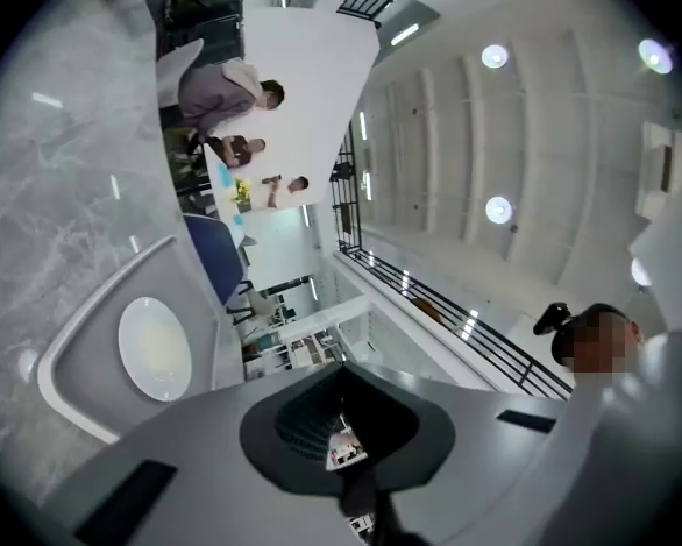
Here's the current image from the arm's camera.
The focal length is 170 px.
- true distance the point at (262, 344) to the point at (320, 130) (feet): 11
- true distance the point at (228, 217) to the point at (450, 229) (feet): 19
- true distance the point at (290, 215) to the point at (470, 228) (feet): 17
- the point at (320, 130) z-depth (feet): 8
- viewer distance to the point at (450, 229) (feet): 16
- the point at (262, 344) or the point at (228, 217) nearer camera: point at (228, 217)
